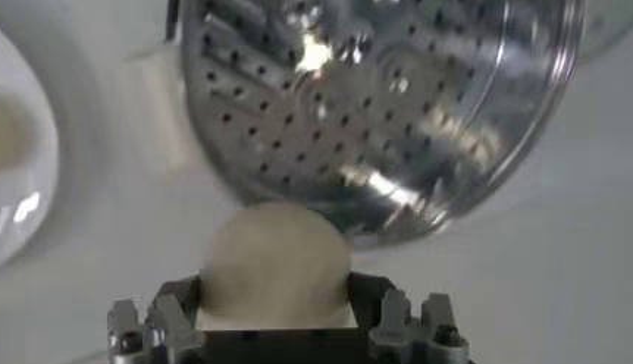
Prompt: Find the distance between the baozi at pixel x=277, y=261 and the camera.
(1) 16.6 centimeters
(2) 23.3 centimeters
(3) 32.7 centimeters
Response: 2

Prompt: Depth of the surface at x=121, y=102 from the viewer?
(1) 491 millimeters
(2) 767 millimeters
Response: 1

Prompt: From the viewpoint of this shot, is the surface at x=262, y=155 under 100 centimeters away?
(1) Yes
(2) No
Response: 1

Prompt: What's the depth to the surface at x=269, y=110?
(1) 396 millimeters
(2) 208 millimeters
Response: 1

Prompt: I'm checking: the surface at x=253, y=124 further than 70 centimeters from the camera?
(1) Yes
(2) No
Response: 2

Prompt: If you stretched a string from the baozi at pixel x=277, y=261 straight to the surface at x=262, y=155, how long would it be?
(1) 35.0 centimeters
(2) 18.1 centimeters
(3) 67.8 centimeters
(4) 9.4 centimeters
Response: 2

